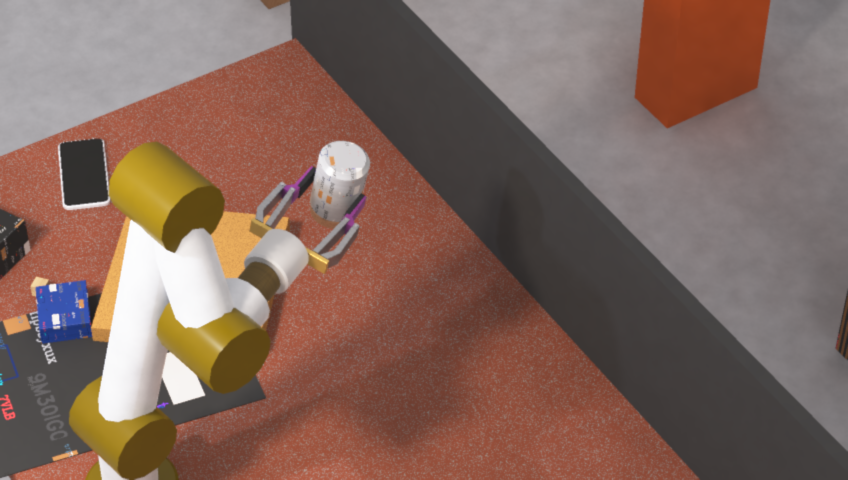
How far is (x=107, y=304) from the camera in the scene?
10.065 ft

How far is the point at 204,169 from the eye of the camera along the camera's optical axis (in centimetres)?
330.4

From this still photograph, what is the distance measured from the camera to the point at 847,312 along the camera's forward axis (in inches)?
164.59

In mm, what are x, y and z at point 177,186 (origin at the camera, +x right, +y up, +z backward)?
(-283, 62, -2518)

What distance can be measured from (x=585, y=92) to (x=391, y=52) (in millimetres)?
1633

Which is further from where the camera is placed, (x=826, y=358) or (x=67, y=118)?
(x=67, y=118)

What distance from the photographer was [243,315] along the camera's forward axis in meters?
2.603

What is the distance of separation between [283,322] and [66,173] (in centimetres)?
44.8

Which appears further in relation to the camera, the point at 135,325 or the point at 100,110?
the point at 100,110

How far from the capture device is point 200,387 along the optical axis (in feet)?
9.839

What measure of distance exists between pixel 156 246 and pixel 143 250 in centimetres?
2.1

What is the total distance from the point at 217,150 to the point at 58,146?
241 mm

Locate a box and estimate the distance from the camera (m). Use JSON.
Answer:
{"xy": [63, 311], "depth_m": 3.054}

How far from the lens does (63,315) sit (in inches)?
120.04

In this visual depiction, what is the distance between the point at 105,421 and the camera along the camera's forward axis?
8.917 feet

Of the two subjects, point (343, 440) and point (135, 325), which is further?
point (343, 440)

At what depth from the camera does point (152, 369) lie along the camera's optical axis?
105.34 inches

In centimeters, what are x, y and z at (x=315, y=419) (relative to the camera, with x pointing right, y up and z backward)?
(-14.7, -24.3, -296.3)
